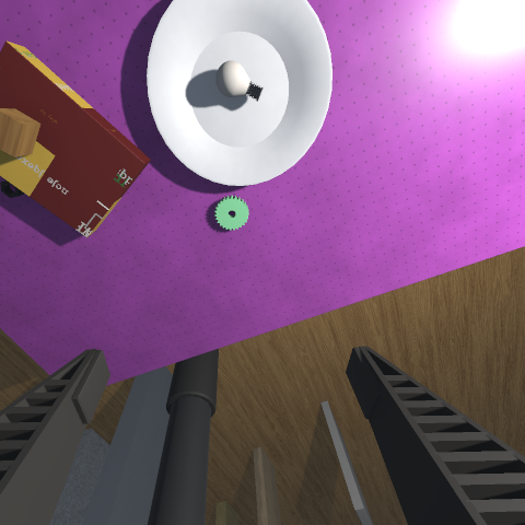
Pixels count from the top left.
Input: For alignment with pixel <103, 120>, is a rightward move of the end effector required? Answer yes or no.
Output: no
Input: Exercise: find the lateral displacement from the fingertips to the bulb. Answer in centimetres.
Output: 0.8cm right
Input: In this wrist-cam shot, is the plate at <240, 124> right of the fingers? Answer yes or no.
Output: yes
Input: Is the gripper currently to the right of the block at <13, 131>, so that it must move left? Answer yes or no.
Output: yes
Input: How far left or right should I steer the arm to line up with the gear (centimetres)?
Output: 0.9cm right
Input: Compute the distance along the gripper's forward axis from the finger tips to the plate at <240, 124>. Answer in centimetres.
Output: 26.3cm
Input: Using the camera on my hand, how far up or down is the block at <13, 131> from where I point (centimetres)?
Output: 6.6cm up
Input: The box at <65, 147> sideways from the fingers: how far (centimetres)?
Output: 17.0cm left
